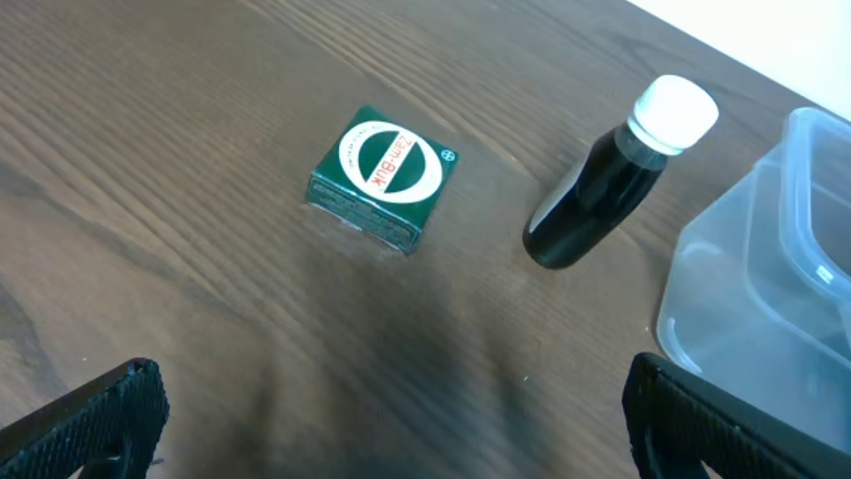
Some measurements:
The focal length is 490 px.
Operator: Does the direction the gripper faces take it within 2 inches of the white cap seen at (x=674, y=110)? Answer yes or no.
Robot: no
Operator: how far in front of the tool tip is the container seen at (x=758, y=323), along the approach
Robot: 10.8 centimeters
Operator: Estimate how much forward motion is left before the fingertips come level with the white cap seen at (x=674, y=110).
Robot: 13.0 centimeters
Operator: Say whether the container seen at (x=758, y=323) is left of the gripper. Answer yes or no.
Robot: no
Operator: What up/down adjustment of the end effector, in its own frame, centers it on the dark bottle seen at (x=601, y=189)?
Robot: 2.1 centimeters down
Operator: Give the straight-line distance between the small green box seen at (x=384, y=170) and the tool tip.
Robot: 16.6 centimeters
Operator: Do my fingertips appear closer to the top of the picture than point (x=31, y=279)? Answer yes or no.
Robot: no
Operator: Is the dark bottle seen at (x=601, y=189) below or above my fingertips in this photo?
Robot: above
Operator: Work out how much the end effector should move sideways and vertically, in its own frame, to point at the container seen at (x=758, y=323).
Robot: 17.4 centimeters right, 7.2 centimeters down
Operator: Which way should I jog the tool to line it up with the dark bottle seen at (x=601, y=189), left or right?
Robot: right
